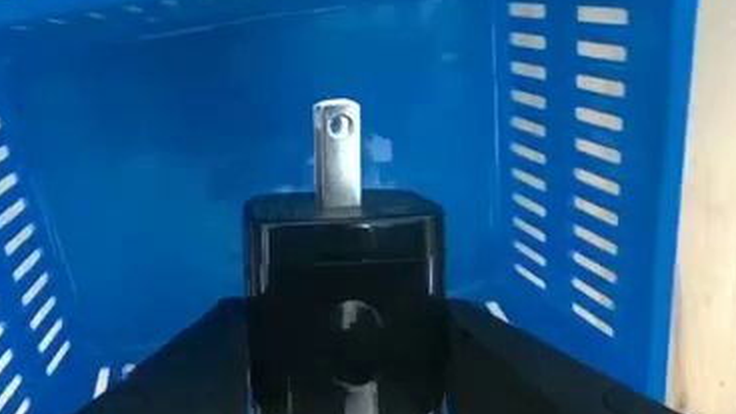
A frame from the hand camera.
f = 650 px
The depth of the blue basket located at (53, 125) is 164 mm.
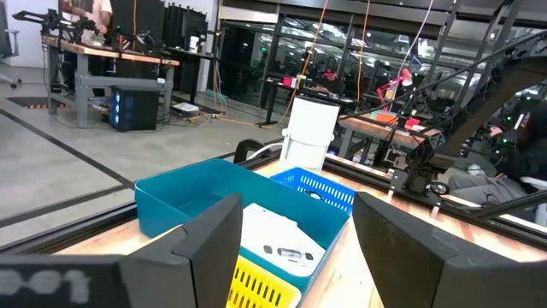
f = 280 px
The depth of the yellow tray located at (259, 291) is 272 mm.
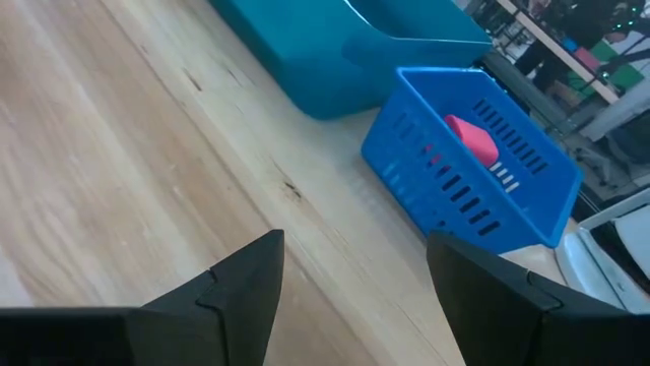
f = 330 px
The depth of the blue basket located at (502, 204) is 151 mm.
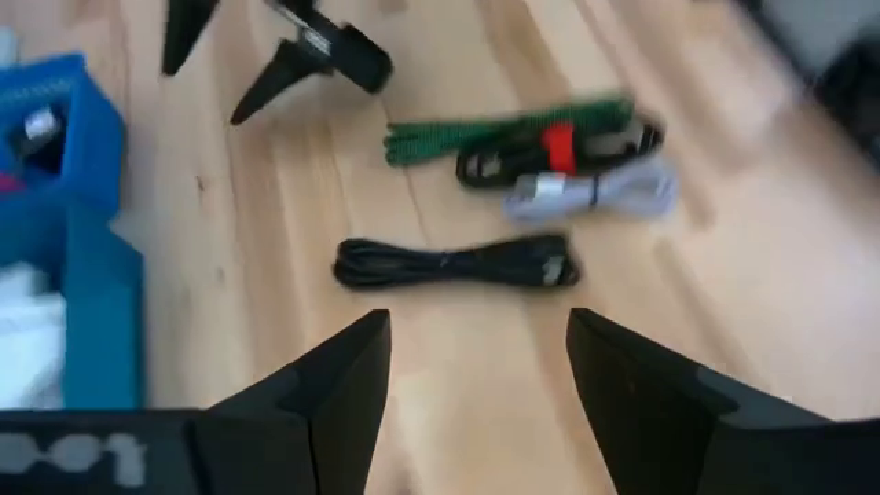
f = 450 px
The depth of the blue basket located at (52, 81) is 318 mm.
